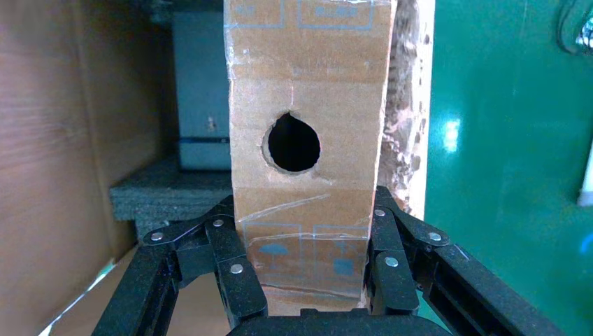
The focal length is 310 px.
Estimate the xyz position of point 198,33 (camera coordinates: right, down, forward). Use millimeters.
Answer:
(-141, -195, 431)

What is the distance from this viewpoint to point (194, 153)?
442 millimetres

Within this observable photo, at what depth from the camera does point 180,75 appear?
1.466 ft

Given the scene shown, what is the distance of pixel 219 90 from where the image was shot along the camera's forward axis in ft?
1.49

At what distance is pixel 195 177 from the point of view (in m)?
0.42

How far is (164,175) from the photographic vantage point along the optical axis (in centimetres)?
42.2

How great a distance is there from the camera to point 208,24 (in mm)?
427

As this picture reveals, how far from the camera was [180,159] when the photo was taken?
442 millimetres

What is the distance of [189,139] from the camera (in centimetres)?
46.1

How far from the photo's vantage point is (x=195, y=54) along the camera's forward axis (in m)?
0.44
